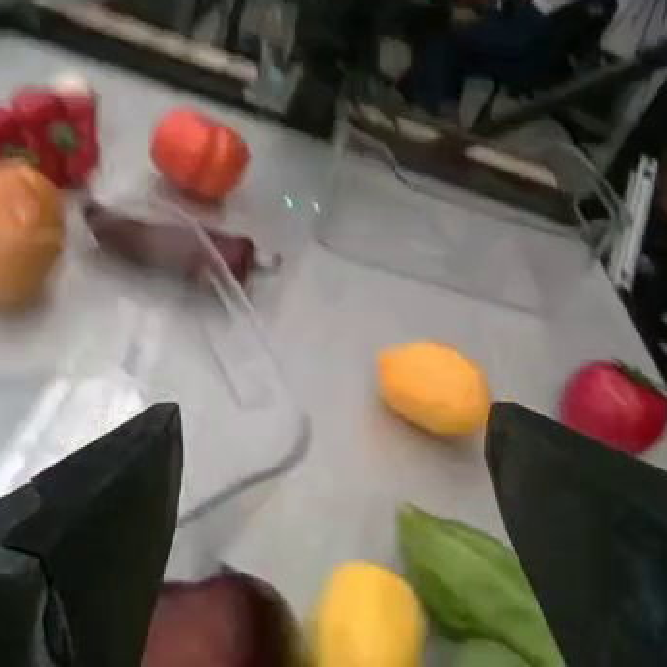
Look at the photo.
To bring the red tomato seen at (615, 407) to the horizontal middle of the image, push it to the left.
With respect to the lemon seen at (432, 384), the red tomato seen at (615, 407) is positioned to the right in the frame.
